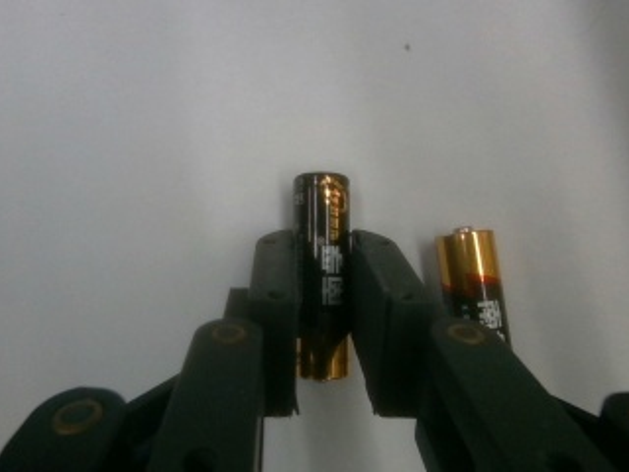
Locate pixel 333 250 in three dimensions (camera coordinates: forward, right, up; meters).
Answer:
(0.088, 0.004, -0.003)

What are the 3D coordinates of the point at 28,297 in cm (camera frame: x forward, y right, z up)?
(10.2, -7.2, -1.6)

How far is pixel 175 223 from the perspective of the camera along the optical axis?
10.9cm

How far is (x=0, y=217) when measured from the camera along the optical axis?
104mm

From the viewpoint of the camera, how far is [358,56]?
11.9 cm

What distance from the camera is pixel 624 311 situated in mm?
121

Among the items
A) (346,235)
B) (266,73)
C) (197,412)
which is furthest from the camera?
(266,73)

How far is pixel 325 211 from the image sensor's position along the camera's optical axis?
3.48 inches

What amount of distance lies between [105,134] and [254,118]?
0.130ft

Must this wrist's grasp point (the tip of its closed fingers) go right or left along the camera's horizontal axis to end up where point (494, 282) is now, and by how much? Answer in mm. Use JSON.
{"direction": "right", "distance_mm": 42}

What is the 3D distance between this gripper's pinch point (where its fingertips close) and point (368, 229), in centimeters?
1.6

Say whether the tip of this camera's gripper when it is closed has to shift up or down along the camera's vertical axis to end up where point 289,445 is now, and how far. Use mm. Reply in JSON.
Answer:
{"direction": "down", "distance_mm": 46}

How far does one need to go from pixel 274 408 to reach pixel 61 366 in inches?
2.53

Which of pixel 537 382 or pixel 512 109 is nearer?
pixel 537 382

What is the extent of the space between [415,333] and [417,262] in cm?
4.7

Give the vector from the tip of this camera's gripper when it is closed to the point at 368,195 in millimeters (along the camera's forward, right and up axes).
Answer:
(3, 14, 17)

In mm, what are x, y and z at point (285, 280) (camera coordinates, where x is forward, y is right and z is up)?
(74, -5, -8)

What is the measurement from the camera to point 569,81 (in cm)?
12.6

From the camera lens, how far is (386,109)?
0.389 ft

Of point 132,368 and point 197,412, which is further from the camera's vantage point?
point 132,368

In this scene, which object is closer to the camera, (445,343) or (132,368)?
(445,343)

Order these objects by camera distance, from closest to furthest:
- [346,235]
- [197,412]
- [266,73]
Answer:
[197,412] → [346,235] → [266,73]

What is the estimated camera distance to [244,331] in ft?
0.215

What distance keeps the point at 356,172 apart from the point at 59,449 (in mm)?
90

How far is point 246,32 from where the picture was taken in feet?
0.381

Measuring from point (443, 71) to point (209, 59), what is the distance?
0.065m

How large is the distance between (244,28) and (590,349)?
127 millimetres
